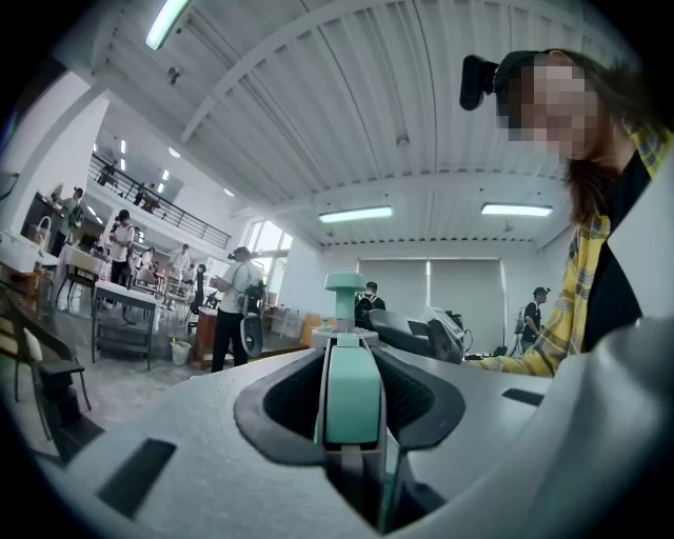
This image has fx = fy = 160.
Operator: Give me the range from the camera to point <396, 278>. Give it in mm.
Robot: 3860 millimetres
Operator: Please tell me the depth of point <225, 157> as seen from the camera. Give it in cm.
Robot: 184.8 centimetres
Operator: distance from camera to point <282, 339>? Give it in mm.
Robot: 3737 millimetres
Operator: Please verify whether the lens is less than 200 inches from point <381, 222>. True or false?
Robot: true
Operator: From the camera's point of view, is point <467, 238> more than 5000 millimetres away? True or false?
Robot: false
